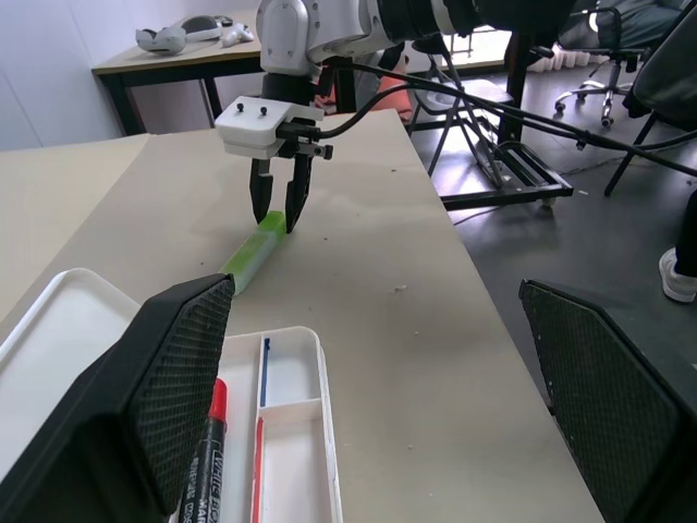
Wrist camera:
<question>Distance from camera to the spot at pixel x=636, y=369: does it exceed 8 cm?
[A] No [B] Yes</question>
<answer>[A] No</answer>
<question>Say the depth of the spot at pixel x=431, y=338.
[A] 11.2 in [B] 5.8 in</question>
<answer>[A] 11.2 in</answer>
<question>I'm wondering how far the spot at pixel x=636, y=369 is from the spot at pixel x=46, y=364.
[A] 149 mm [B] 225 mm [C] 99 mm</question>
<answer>[B] 225 mm</answer>
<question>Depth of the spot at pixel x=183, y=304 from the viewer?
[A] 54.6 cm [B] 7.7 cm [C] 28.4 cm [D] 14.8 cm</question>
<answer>[B] 7.7 cm</answer>
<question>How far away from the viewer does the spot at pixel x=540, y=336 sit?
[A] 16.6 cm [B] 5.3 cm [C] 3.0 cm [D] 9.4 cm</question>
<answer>[D] 9.4 cm</answer>
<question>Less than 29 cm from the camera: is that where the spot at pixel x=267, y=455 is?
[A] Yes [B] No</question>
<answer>[A] Yes</answer>
